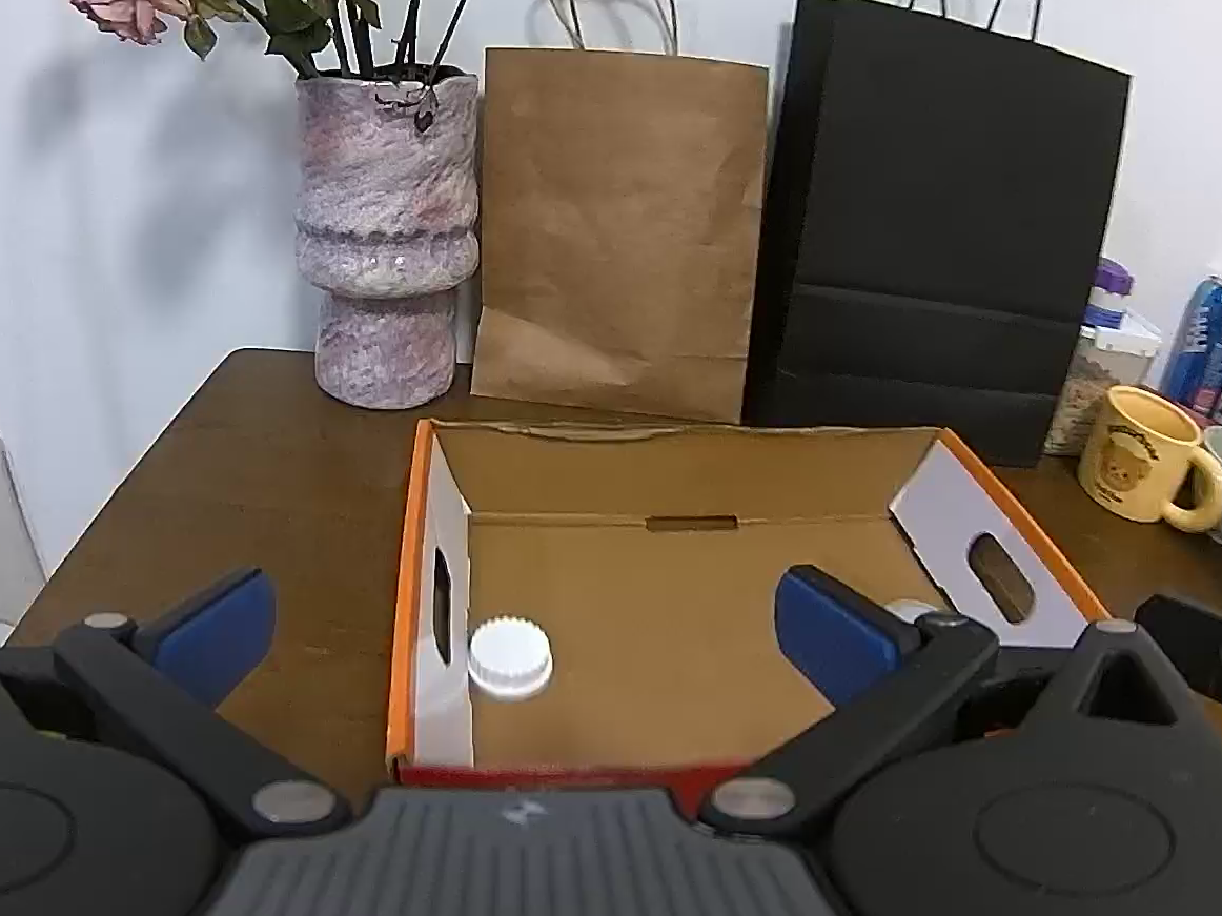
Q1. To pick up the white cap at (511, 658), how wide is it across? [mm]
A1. around 39 mm

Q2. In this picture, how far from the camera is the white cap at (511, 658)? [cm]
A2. around 34.7 cm

